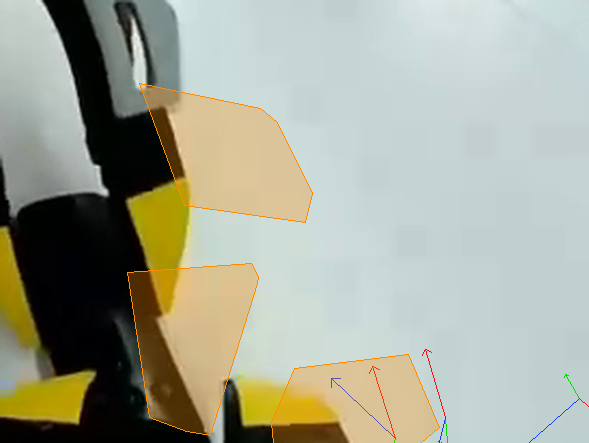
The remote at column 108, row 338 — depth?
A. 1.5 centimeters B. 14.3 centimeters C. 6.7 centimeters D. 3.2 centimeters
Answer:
B
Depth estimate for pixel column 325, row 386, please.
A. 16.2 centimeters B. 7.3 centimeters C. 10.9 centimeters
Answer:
A
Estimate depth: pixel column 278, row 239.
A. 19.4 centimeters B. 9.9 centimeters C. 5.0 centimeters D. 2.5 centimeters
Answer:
A
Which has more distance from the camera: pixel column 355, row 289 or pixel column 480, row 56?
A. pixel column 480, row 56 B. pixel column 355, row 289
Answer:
A
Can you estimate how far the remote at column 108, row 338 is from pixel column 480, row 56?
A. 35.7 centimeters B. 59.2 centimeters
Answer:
A
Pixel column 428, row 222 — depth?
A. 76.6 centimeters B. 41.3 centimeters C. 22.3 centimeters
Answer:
C
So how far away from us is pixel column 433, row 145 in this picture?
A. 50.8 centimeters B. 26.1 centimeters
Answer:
B
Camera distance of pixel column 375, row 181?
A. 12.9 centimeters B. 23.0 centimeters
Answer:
B
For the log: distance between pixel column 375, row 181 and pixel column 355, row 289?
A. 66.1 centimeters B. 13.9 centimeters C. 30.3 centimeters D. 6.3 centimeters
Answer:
D
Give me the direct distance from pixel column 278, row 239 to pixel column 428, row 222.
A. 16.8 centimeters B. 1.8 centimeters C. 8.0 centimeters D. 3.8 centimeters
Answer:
C
